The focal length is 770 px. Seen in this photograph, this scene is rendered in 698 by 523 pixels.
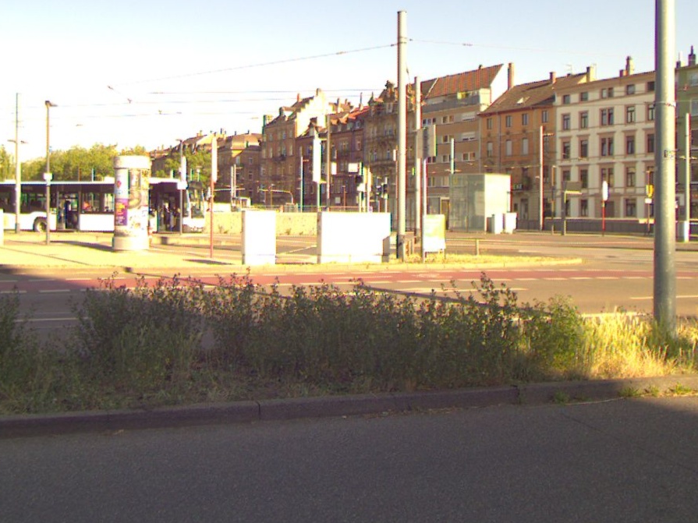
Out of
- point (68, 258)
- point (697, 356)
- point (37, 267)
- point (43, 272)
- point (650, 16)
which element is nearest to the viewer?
point (697, 356)

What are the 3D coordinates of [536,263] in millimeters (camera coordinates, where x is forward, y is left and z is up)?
(19535, -4511, -9)

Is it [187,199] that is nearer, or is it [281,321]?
[281,321]

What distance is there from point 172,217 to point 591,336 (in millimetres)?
35815

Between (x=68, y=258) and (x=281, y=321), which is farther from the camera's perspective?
(x=68, y=258)

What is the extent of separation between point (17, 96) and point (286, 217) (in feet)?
58.7

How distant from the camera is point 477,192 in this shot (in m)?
57.0

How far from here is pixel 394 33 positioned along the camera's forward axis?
2296cm

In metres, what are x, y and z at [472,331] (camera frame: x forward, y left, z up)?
(6.76, -1.01, -0.56)

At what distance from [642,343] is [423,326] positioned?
276cm

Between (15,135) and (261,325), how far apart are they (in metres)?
35.0

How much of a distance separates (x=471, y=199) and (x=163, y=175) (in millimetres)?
26201

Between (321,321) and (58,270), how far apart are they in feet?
37.2

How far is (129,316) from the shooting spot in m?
6.81

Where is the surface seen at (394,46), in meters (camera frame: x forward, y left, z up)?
(22.98, -1.32, 6.24)

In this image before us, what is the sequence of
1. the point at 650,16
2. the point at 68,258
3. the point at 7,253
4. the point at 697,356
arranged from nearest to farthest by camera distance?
1. the point at 697,356
2. the point at 650,16
3. the point at 68,258
4. the point at 7,253

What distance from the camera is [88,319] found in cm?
681

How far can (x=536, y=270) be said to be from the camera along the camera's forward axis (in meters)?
17.7

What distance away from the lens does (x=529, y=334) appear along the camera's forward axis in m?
6.92

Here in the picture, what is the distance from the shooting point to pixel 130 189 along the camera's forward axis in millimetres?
22301

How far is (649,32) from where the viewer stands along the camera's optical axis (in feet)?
26.2

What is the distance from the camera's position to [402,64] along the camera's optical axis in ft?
82.3

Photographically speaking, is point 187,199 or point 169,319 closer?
point 169,319
